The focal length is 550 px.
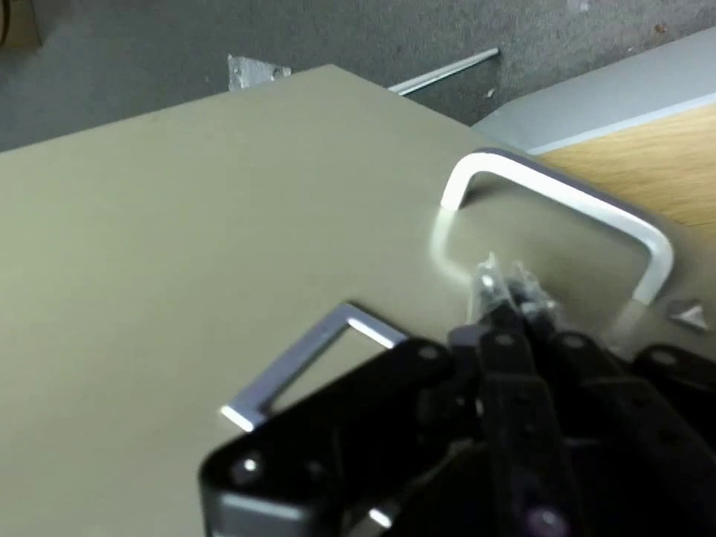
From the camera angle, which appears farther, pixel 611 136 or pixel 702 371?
pixel 611 136

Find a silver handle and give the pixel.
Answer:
(565, 190)

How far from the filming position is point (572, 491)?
72mm

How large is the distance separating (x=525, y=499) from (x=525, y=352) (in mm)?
53

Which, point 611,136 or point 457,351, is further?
point 611,136

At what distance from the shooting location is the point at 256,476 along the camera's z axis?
8.6 centimetres

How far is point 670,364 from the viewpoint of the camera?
112 mm

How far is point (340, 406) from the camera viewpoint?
0.335ft

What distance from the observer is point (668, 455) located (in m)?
0.080

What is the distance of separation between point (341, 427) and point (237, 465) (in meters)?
0.018

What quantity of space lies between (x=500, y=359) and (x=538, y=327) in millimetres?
22

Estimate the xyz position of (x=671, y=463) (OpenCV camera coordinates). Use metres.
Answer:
(0.046, 0.029, 0.078)

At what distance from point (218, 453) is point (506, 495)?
0.047 m

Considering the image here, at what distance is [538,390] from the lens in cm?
9.8

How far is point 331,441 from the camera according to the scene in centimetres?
9.3

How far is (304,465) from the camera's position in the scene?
0.292 ft

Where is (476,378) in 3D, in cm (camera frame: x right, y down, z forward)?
(2.6, 2.4, 12.0)
